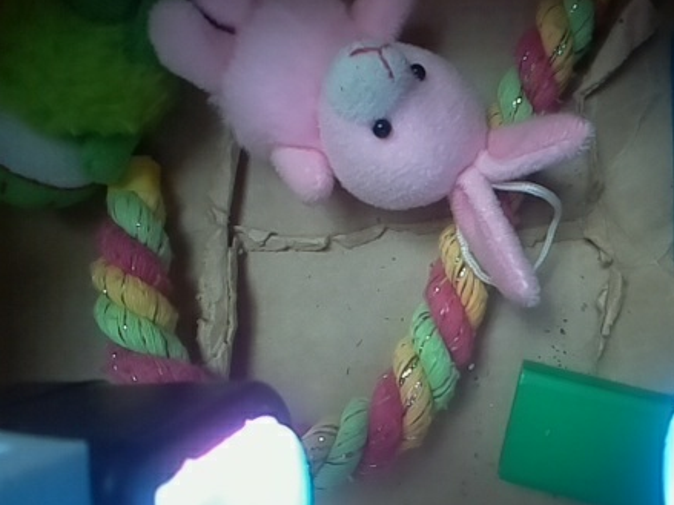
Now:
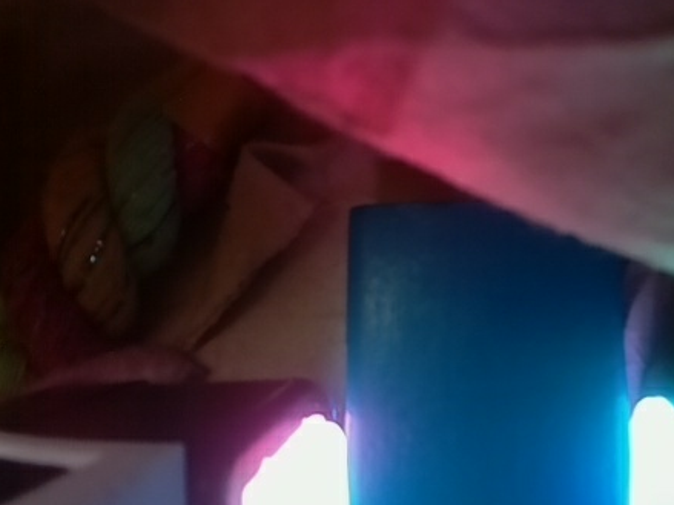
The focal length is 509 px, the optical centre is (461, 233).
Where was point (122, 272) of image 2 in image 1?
[570, 65]
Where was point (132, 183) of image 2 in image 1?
[576, 25]
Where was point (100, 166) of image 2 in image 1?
[561, 18]
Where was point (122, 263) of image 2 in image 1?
[571, 60]
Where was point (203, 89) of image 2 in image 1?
out of view
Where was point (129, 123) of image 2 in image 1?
out of view
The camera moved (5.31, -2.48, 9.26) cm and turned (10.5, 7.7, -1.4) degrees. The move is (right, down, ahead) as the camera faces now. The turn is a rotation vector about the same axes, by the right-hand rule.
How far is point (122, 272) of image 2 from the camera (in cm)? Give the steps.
Same point in image 1: (570, 65)
Lens distortion: too large to triangulate
Estimated depth: about 6.0 cm
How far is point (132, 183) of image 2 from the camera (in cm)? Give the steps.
Same point in image 1: (576, 25)
Lens distortion: too large to triangulate
Estimated depth: about 5.9 cm
